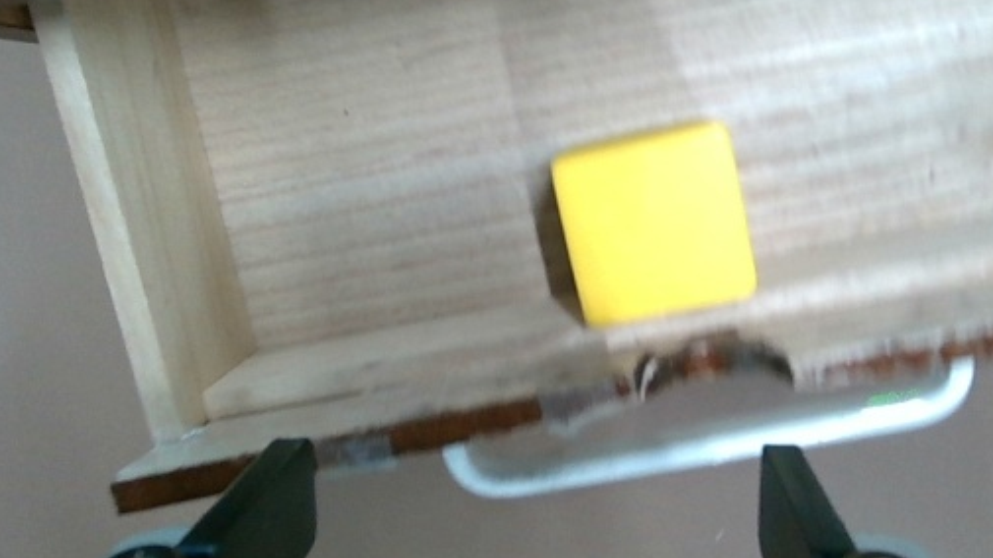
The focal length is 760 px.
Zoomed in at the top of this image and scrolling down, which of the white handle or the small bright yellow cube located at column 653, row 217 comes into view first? the small bright yellow cube
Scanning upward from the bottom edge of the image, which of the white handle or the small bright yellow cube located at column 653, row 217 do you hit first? the white handle
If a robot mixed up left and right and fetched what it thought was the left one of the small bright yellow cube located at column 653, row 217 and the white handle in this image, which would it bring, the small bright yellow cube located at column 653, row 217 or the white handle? the small bright yellow cube
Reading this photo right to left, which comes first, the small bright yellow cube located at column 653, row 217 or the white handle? the small bright yellow cube
